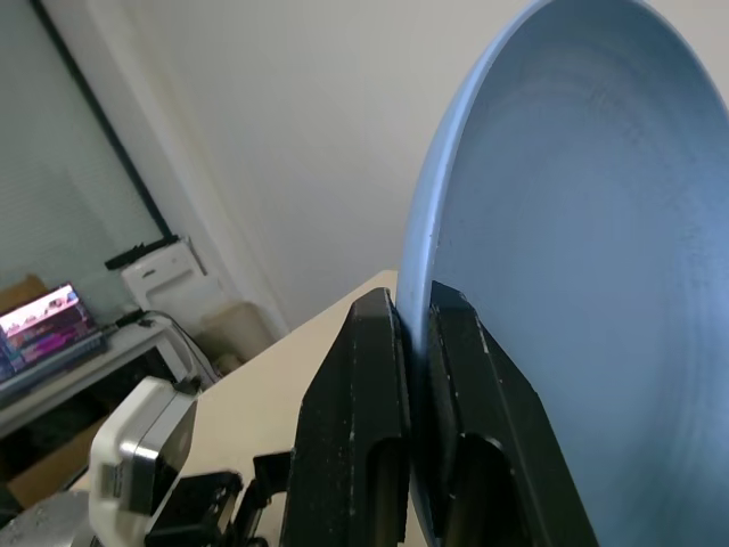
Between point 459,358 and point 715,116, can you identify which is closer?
point 459,358

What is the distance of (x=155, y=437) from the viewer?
196 millimetres

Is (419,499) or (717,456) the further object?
(717,456)

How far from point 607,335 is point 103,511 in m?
0.221

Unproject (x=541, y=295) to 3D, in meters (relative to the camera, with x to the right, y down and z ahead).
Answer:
(0.056, 0.007, 0.136)

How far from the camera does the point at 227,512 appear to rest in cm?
22.7

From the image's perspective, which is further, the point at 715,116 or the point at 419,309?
the point at 715,116

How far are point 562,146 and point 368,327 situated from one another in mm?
107

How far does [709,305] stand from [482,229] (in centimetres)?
13.1

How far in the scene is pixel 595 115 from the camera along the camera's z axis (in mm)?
150

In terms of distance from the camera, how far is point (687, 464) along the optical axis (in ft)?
0.536

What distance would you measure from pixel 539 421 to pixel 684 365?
158 millimetres

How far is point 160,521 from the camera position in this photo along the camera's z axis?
209 millimetres

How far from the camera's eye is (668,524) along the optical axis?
149 mm

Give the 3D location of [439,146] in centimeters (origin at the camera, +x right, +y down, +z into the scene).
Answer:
(1.5, -2.4, 8.4)

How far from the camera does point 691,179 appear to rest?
17.8 centimetres

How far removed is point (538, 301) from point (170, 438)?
0.539 ft

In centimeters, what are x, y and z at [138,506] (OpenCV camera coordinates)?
(-9.8, 10.5, 19.8)

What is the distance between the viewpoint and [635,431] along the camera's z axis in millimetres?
164

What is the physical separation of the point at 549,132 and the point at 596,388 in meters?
0.089

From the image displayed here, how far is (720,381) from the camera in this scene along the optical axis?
0.571 feet
